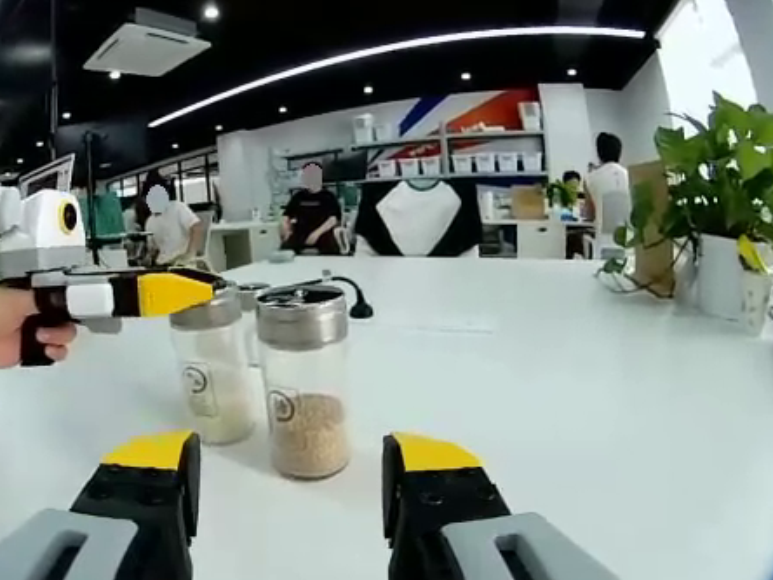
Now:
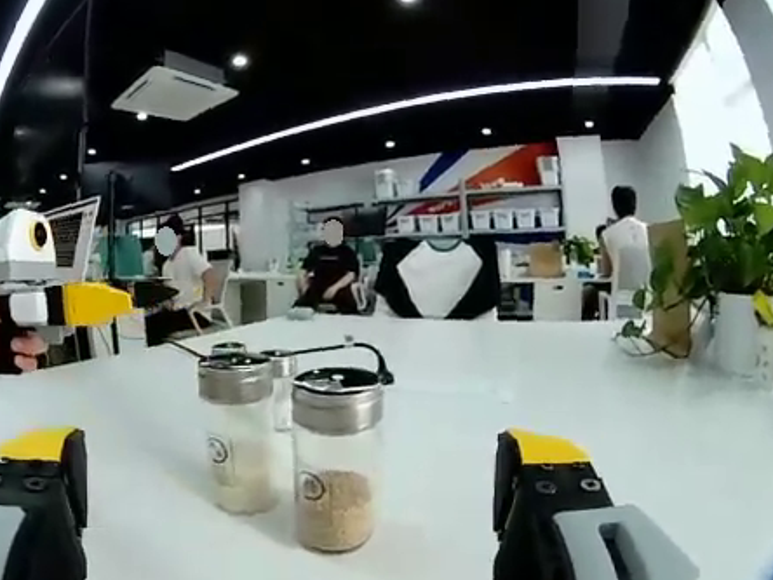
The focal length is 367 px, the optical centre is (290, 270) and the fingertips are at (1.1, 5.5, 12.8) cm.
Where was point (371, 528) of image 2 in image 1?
[348, 456]
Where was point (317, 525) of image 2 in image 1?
[291, 448]
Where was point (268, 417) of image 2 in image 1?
[241, 347]
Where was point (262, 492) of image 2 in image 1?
[238, 421]
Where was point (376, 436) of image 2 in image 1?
[342, 352]
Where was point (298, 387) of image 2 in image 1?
[263, 305]
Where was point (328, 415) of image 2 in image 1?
[291, 328]
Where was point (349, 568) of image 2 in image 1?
[324, 494]
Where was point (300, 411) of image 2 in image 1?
[264, 327]
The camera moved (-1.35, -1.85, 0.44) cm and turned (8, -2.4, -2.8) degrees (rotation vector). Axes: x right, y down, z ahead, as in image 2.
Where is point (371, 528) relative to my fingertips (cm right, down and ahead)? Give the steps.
In image 1: (348, 456)
Lens distortion: too large to triangulate
Depth by eye ~ 19.7 cm
Right of the camera ~ 5.4 cm
Down from the camera ~ 17.3 cm
From the fingertips = (right, down, depth) - fingertips = (5.4, 17.3, 19.7) - (1.1, 5.5, 12.8) = (4.3, 11.8, 6.9) cm
Between the fingers? no
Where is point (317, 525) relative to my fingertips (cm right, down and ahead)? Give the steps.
In image 1: (291, 448)
Lens distortion: too large to triangulate
Depth by eye ~ 18.8 cm
Right of the camera ~ 1.7 cm
Down from the camera ~ 15.8 cm
From the fingertips = (right, down, depth) - fingertips = (1.7, 15.8, 18.8) - (1.1, 5.5, 12.8) = (0.6, 10.3, 6.0) cm
Between the fingers? no
